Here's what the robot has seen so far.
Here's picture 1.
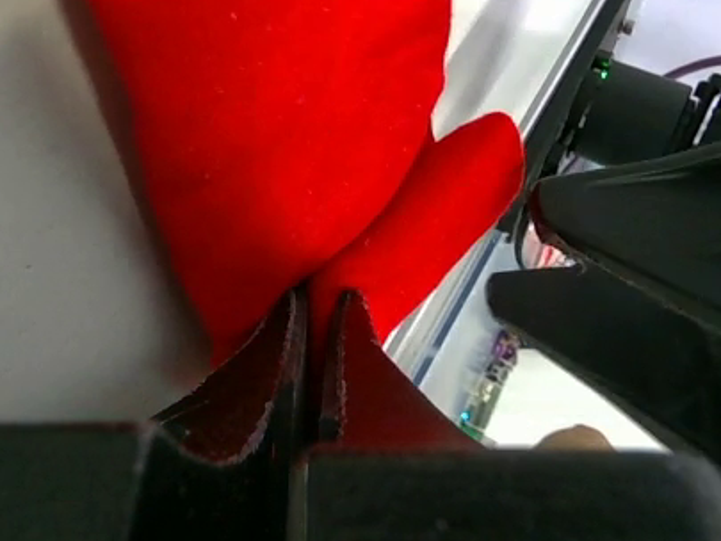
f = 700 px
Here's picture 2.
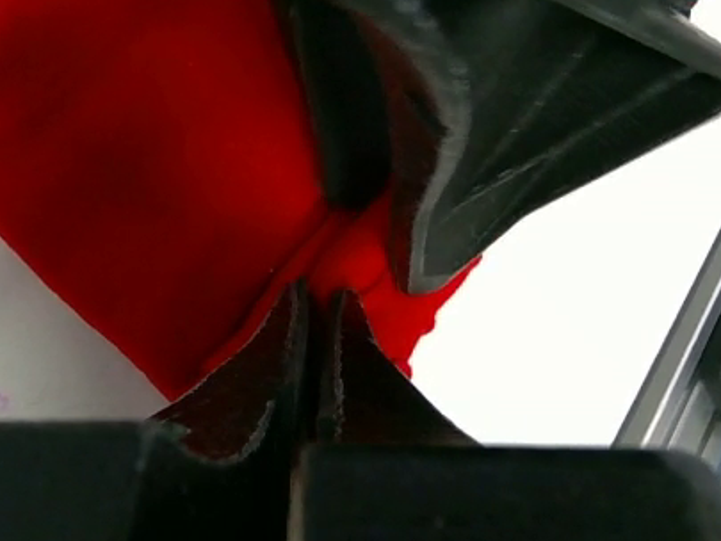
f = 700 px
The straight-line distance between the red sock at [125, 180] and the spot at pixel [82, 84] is 2.1 centimetres.
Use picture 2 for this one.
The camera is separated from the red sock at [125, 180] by 14.2 centimetres.
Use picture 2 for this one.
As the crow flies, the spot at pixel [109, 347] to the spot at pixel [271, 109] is 6.4 centimetres.
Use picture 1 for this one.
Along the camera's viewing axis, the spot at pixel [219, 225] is 10.5 centimetres out.
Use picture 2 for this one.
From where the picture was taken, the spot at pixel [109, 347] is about 14.8 centimetres away.
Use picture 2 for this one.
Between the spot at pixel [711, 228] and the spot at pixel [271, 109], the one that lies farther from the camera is the spot at pixel [711, 228].
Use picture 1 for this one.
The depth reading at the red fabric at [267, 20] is 8.9 centimetres.
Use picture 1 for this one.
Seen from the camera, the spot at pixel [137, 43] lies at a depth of 7.4 centimetres.
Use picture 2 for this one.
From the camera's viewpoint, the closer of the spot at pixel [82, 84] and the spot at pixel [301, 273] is the spot at pixel [82, 84].
